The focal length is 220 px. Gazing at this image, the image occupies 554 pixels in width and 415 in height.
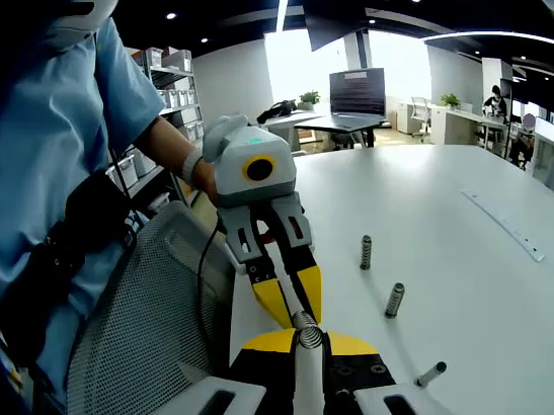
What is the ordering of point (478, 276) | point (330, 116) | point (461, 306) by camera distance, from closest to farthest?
point (461, 306) < point (478, 276) < point (330, 116)

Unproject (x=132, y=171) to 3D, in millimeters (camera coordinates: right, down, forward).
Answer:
(-1157, -311, 1416)

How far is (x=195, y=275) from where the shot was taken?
0.318 m

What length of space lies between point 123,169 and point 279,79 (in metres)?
3.425

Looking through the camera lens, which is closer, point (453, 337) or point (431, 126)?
point (453, 337)

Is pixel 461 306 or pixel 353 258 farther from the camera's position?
pixel 353 258

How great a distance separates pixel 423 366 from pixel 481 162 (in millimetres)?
889

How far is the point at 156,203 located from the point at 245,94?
3.017 meters

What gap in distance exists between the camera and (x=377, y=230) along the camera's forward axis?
1.205ft

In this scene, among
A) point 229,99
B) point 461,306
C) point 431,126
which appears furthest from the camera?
point 229,99

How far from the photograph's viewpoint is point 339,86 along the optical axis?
934 millimetres

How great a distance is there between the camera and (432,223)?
347 mm

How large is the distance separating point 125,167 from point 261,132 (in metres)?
1.660

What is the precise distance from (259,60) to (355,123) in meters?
3.765

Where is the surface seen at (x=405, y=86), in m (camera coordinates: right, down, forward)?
(2.574, -2.668, 3.426)

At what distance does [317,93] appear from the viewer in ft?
10.117

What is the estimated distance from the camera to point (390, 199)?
1.475ft

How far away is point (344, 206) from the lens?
0.457 metres

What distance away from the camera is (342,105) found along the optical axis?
977mm

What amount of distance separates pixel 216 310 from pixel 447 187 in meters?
0.618

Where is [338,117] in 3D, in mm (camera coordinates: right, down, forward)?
(288, -446, 959)

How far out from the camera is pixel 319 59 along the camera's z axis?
11.232 feet

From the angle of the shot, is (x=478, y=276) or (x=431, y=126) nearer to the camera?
(x=478, y=276)
